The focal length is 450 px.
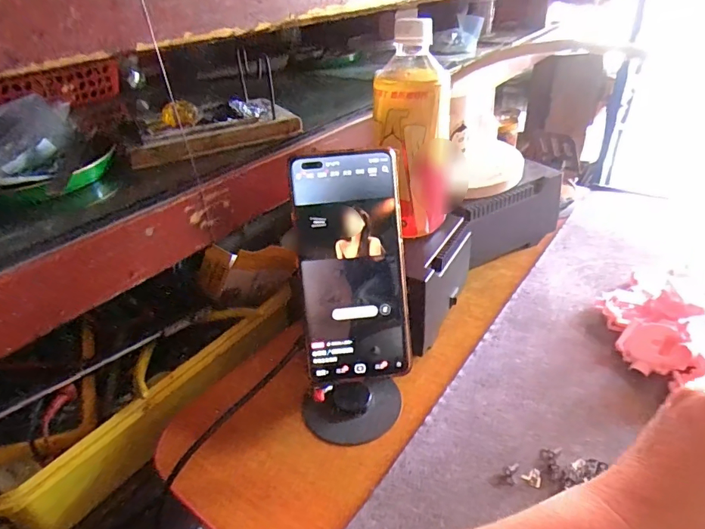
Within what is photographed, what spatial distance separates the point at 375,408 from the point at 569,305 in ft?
0.768

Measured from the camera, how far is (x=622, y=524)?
19.9cm

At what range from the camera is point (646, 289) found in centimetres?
46.1

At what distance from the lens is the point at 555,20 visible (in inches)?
34.61

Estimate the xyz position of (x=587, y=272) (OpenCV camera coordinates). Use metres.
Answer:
(0.262, 0.009, 0.505)

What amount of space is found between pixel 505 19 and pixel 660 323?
691 mm

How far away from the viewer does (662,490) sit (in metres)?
0.201

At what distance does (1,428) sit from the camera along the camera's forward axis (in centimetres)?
39.7

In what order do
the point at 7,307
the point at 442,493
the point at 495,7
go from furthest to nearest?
the point at 495,7
the point at 442,493
the point at 7,307

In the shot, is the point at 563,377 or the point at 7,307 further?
the point at 563,377

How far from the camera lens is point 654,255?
52.8 cm

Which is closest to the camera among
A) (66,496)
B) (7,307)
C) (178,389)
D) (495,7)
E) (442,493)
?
(7,307)

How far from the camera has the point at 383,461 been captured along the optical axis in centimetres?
33.9

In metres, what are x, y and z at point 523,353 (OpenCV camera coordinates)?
(0.155, 0.081, 0.412)

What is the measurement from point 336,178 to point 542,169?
332 millimetres

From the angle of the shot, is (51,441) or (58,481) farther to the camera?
(51,441)

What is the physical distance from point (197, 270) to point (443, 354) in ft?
0.827

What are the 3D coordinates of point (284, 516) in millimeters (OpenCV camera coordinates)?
(-46, 171, 306)

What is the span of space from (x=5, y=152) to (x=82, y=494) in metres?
0.291

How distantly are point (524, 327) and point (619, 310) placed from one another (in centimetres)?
8.9

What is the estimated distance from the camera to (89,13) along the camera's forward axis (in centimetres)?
28.0

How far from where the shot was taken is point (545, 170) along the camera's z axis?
543 mm

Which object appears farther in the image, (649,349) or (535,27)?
(535,27)
